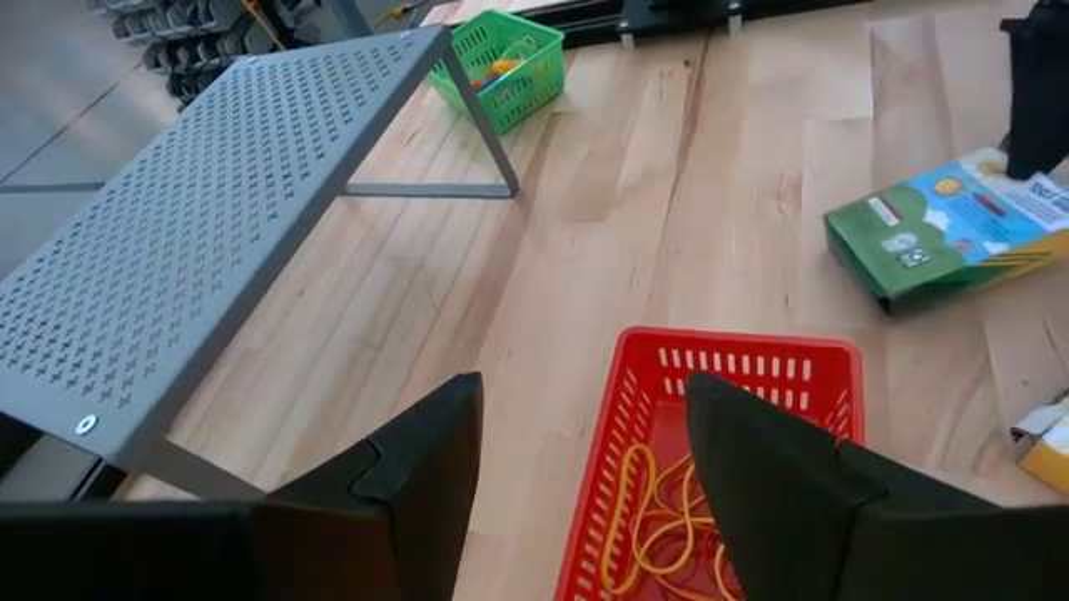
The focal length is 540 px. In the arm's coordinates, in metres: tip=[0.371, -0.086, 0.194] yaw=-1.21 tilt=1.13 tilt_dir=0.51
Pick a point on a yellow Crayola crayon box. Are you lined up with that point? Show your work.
Yellow Crayola crayon box: at (959, 227)
Spot straight below the gripper: below the image
Error right in the image ≈ 0.177 m
Error up in the image ≈ 0.165 m
Image right, in the arm's axes = (cos(yaw), sin(yaw)) = (cos(-1.21), sin(-1.21)) = (0.353, -0.936)
Image up, in the arm's axes = (-sin(yaw), cos(yaw)) = (0.936, 0.353)
Move = error right * image right + error up * image up = 0.177 * (0.353, -0.936) + 0.165 * (0.936, 0.353) = (0.217, -0.107) m
Target = tip + move = (0.371, -0.086) + (0.217, -0.107) = (0.588, -0.193) m
Distance to move = sqrt(0.217^2 + (-0.107)^2) = 0.242 m
Lined up (within 0.02 m)? 0.242 >= 0.02, so no
